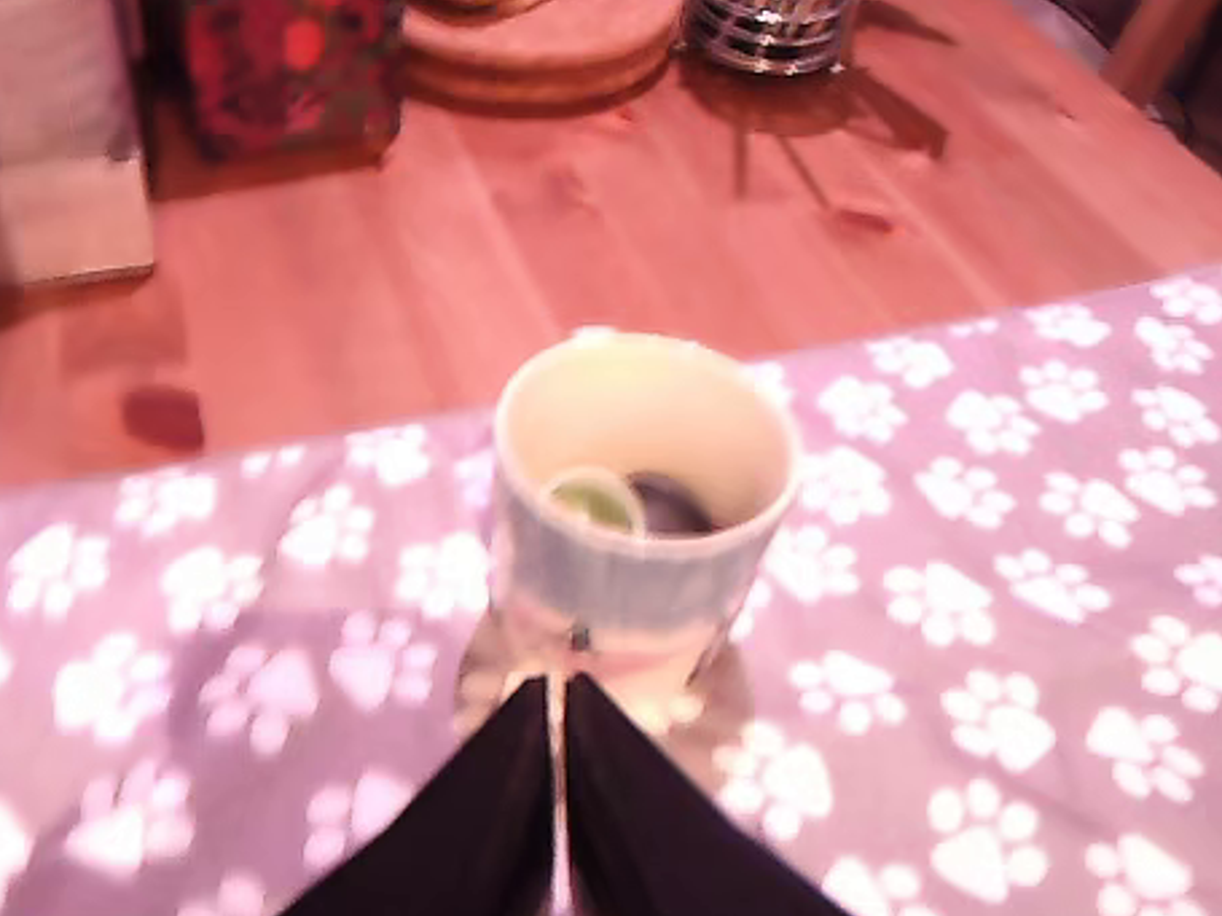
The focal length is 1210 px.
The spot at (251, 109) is 2.5 cm above the tabletop.
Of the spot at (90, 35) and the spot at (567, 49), the spot at (567, 49) is lower.
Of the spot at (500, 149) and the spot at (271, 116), the spot at (271, 116) is higher.
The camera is 29.4 cm above the tabletop.
